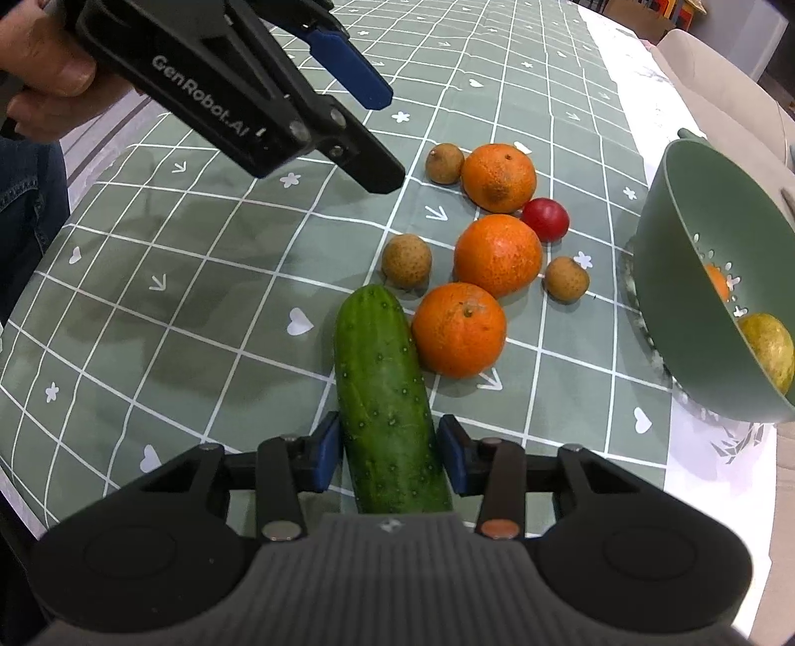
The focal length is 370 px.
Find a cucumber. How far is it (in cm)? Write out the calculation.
Pixel: (385, 411)
Endpoints: (340, 412), (425, 394)
Size in the image = sqrt((425 - 340)^2 + (412 - 394)^2) = 87 px
Actual size: about 3.2 cm
Depth = focal length * actual size / size in the image = 370 * 3.2 / 87 = 13.6 cm
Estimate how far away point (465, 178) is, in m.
0.209
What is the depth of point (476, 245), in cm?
16.6
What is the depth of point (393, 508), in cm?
11.4
